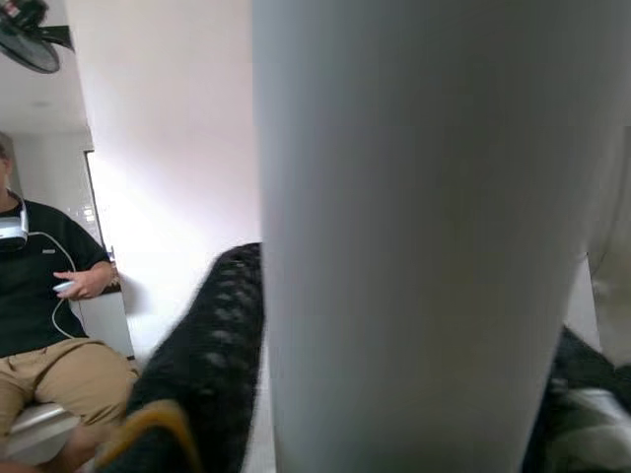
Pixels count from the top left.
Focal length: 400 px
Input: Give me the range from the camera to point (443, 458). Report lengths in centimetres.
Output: ~5.6 centimetres.
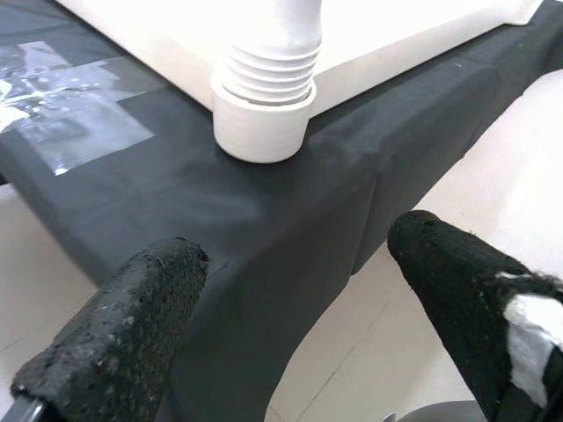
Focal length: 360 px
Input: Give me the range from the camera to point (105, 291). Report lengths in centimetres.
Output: ~6.8 centimetres.
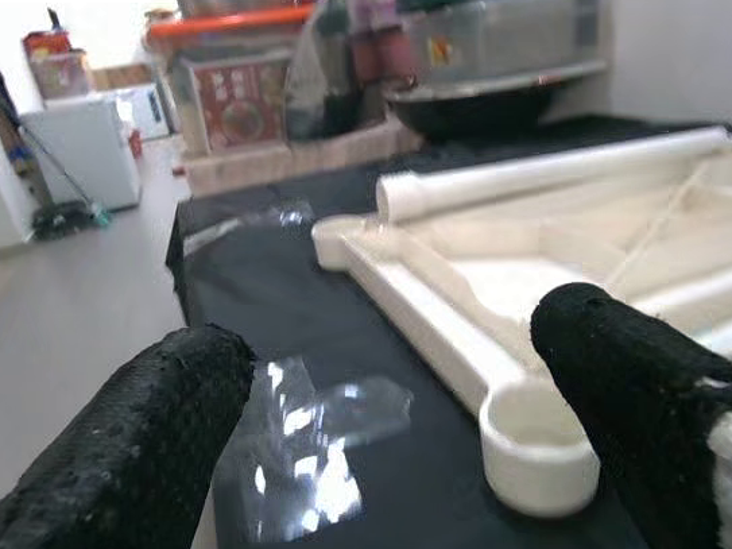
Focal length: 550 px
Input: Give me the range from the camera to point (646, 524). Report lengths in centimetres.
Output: ~7.5 centimetres.
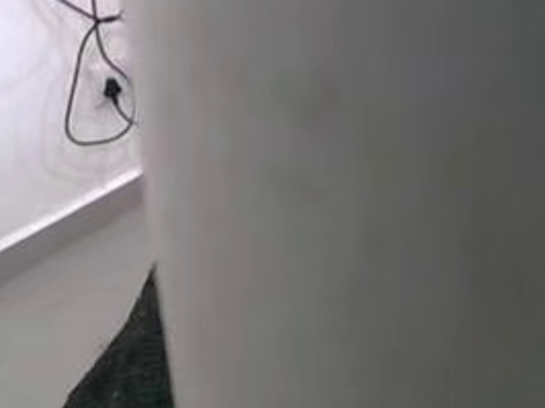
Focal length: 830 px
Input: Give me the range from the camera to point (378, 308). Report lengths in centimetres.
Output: ~5.2 centimetres.
